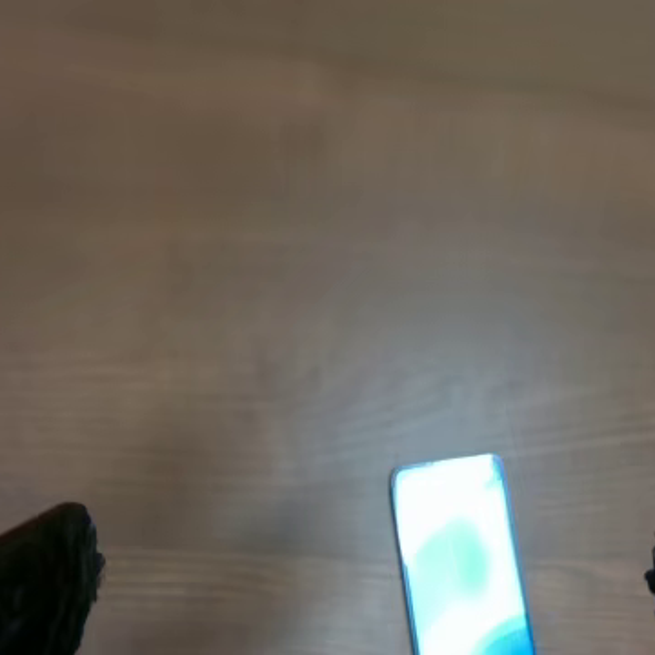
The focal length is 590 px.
**Straight-line distance, gripper fingertips to the phone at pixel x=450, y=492? A rough figure will do.**
12 in.

